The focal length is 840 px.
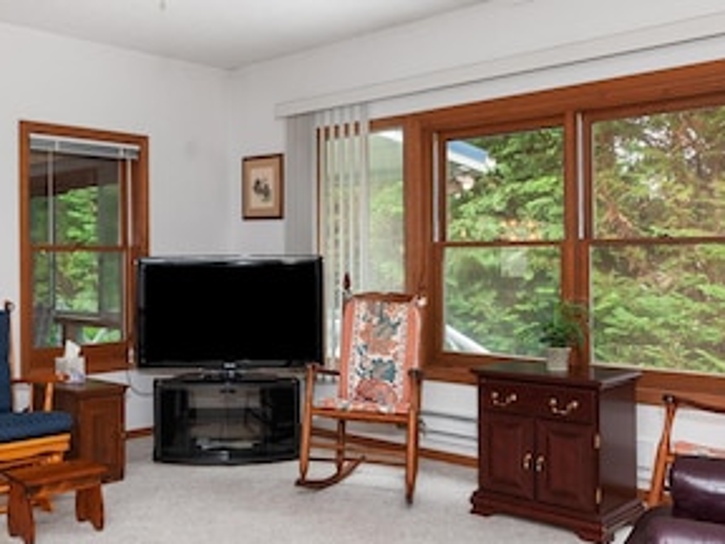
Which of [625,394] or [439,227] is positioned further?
[439,227]

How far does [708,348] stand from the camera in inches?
179

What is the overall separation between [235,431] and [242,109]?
2.42m

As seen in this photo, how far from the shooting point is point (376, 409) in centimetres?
463

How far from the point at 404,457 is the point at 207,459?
3.82ft

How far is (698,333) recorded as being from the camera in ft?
15.0

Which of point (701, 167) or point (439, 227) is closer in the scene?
point (701, 167)

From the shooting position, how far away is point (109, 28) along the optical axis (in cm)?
503

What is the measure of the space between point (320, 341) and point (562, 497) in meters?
1.77

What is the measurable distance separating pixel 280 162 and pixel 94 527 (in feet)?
10.0

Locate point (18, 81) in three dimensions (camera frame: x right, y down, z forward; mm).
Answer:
(-2110, -1175, 4835)

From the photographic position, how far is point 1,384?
14.0ft

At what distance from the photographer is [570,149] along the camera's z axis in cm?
487

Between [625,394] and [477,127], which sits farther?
[477,127]

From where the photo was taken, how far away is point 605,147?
4839mm

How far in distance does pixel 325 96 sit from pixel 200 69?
1086 mm

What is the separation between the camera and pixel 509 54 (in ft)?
16.0

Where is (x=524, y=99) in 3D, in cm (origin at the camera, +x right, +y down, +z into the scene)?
(87, -97, 492)

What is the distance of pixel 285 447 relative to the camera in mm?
5259

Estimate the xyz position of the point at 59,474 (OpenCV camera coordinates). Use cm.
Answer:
(-134, 90, 355)

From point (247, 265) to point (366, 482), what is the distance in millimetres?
1480
